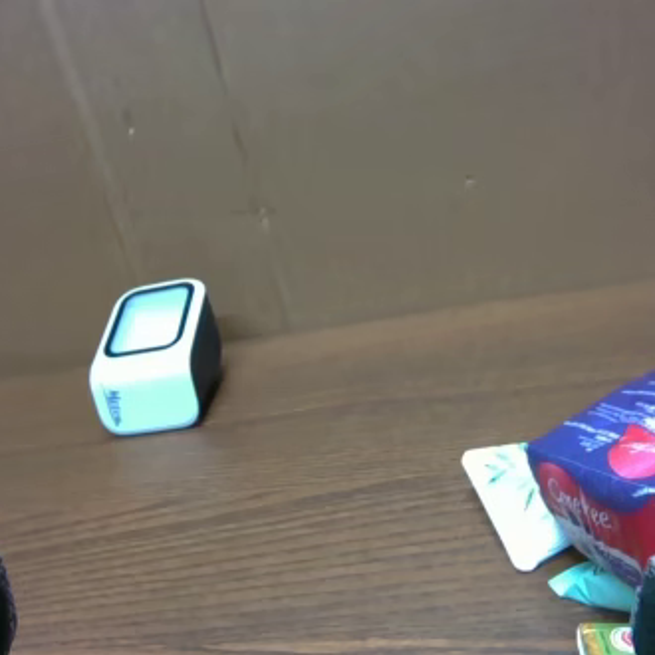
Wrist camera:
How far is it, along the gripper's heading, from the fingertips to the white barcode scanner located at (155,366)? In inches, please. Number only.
15.4
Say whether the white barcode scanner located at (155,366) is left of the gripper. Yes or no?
yes
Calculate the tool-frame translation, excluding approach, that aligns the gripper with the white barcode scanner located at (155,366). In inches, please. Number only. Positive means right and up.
[-5.3, -6.0]
